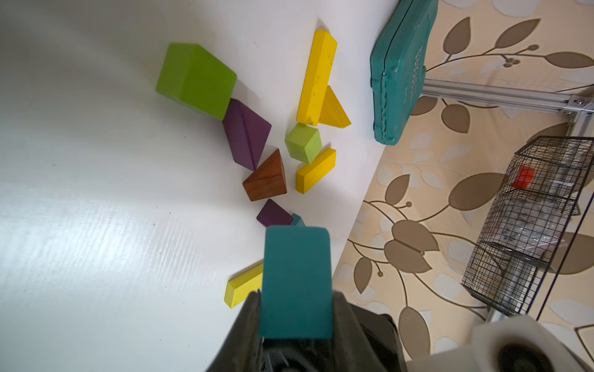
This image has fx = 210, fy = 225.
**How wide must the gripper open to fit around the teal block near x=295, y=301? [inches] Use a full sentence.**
The estimated width of the teal block near x=295, y=301 is 1.1 inches.

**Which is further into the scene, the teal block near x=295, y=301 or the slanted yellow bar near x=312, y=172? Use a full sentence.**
Checking the teal block near x=295, y=301 against the slanted yellow bar near x=312, y=172, the farther from the camera turns out to be the slanted yellow bar.

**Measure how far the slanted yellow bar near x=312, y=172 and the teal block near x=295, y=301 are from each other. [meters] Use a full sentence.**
A straight line from the slanted yellow bar near x=312, y=172 to the teal block near x=295, y=301 would be 0.223 meters long.

